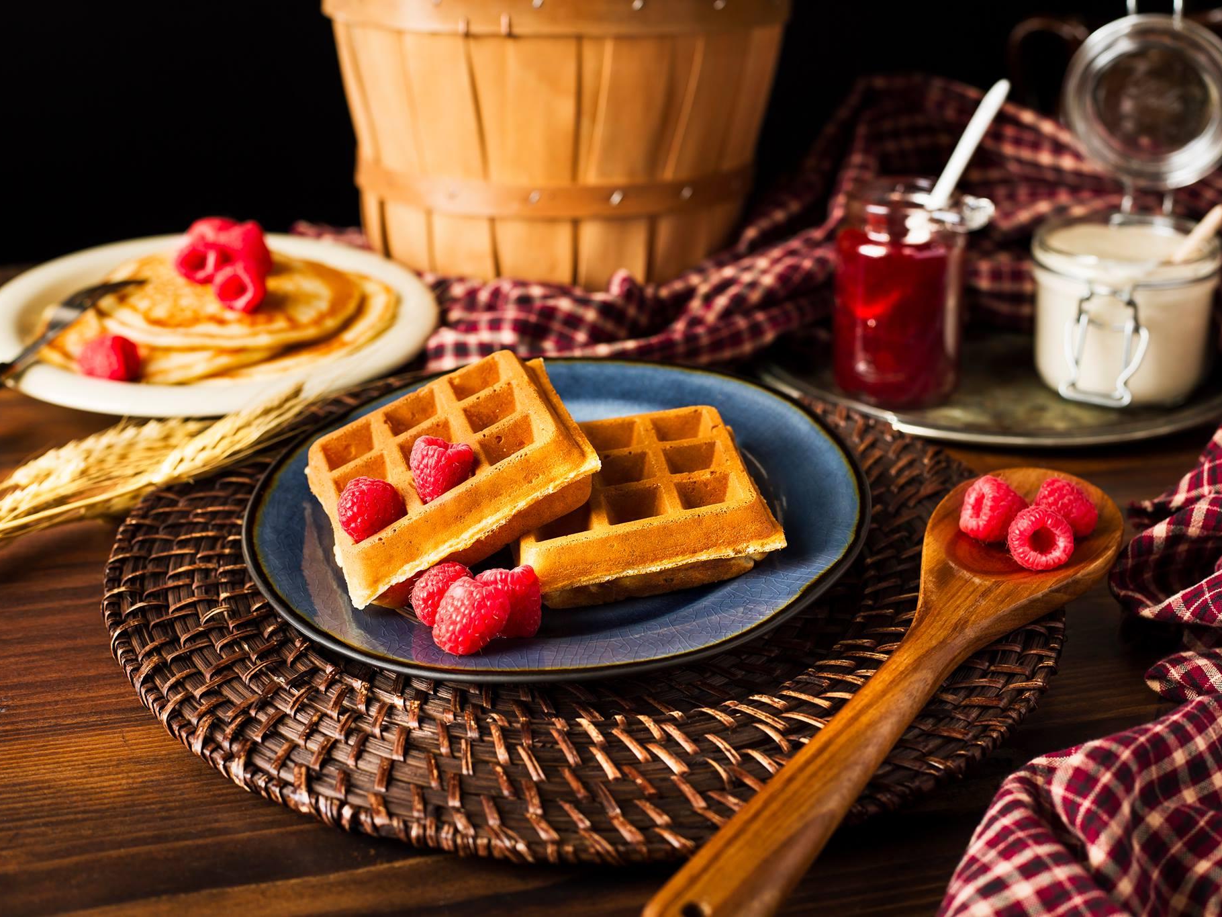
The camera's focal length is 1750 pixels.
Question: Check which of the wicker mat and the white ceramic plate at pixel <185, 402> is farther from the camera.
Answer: The white ceramic plate.

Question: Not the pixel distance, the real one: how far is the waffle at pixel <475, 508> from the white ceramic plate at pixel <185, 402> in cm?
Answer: Approximately 20.3 cm.

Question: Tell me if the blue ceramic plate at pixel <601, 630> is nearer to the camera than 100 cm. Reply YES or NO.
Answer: YES.

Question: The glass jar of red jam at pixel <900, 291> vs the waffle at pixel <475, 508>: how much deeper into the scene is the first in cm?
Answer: Approximately 15.1 cm.

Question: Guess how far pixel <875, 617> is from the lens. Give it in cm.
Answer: Approximately 60.5 cm.

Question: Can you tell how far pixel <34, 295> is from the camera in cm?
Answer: Approximately 83.8 cm.

